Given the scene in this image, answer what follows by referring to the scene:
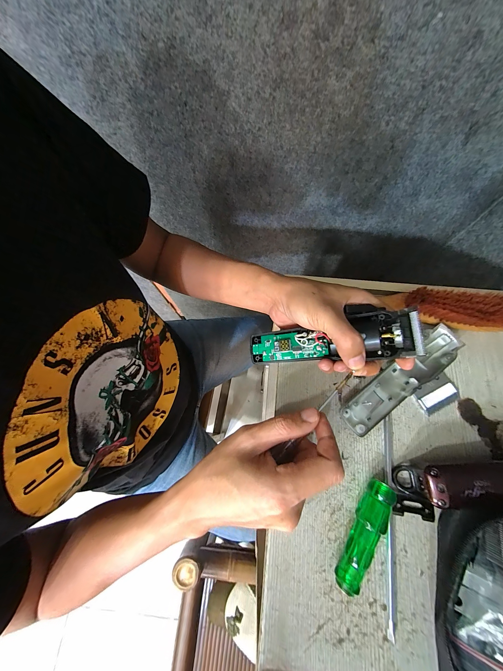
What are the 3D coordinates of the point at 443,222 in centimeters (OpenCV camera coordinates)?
(39.2, -23.0, 46.5)

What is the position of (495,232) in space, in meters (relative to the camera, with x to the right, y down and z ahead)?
(0.386, -0.162, 0.360)

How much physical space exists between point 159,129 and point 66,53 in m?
0.112

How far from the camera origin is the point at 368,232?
1.681 ft

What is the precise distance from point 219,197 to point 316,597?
1.889 ft

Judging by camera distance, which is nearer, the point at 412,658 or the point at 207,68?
the point at 412,658

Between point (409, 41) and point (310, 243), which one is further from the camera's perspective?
point (310, 243)

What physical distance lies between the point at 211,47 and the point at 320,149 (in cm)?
18.4

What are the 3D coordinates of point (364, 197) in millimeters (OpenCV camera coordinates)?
(213, -261, 430)

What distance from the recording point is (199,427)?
57.2 cm

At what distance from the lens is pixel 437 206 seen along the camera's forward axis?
0.437 m

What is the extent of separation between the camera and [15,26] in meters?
0.256

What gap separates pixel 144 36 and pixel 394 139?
13.46 inches

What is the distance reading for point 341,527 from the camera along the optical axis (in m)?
0.221

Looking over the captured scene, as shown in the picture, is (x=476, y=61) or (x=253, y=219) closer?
(x=476, y=61)

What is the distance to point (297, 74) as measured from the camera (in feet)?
0.904

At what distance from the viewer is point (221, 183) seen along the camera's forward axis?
0.421m

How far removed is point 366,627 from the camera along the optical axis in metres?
0.197

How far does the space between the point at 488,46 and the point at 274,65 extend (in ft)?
0.764

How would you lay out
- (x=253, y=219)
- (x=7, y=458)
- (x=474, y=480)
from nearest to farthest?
(x=7, y=458), (x=474, y=480), (x=253, y=219)

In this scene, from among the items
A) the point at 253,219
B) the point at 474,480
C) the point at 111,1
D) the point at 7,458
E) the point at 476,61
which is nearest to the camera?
the point at 7,458

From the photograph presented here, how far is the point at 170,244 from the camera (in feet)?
1.208

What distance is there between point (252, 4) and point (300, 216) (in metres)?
0.282
